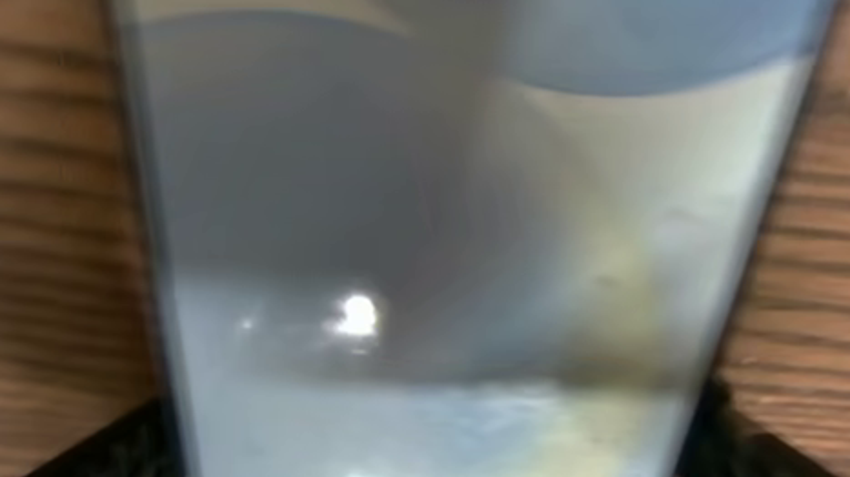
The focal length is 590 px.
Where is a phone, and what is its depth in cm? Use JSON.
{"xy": [466, 82], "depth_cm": 6.4}
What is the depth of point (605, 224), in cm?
7.2
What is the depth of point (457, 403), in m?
0.08
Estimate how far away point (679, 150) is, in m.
0.07
